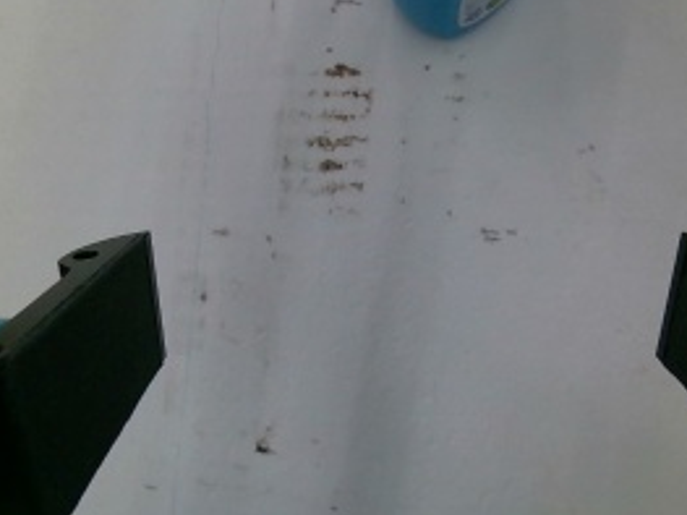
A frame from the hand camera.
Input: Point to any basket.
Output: not in this picture
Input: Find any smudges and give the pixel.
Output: 335,129
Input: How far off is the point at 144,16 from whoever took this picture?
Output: roughly 27.7 centimeters
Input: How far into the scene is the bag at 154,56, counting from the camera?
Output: can't see any bag
